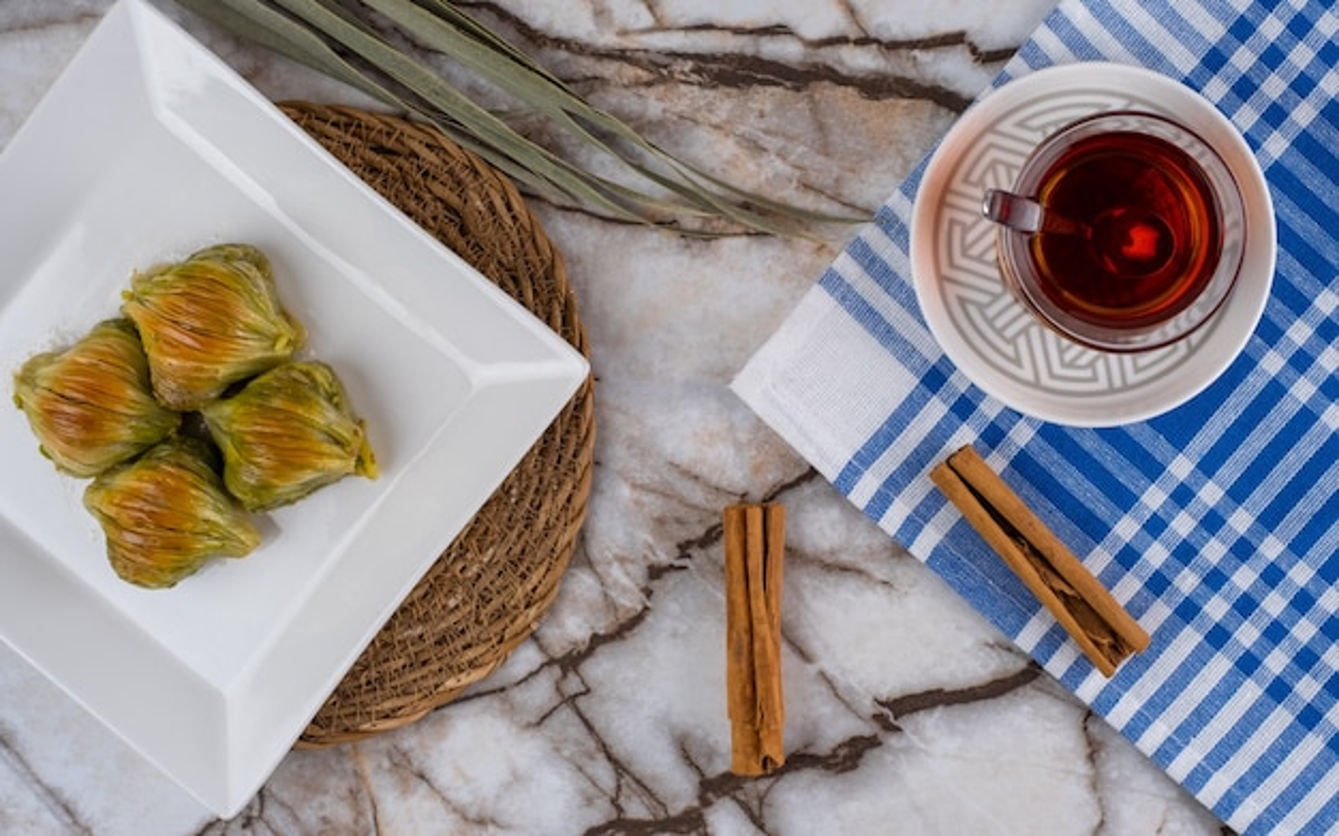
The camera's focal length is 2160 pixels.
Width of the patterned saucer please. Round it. Approx. 11 cm.
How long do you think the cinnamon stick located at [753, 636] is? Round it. Approx. 9 cm.
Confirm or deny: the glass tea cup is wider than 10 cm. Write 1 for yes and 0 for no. 0
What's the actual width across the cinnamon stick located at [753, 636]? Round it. Approx. 2 cm.
